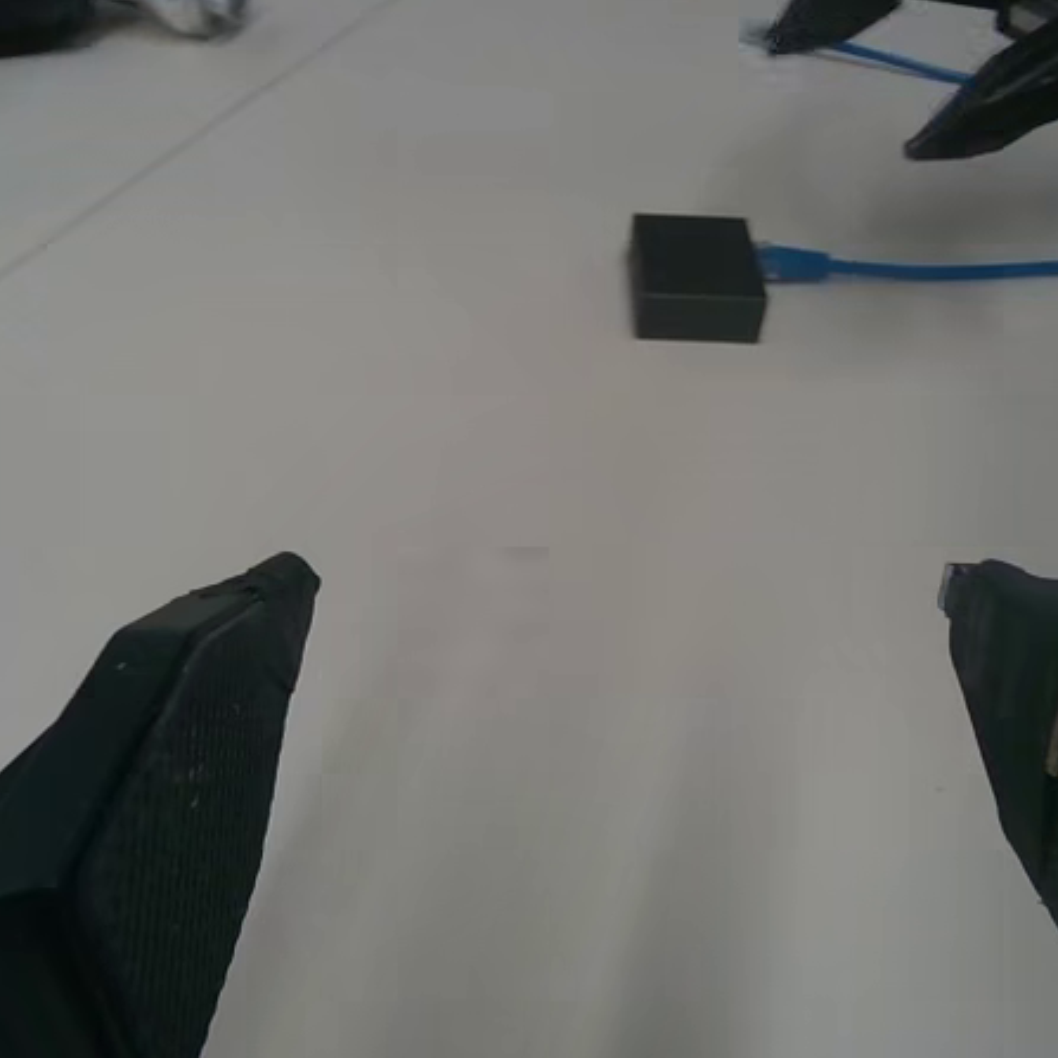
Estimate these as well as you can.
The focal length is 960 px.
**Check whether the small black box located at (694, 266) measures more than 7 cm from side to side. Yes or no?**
no

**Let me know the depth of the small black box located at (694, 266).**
approx. 32.0 cm

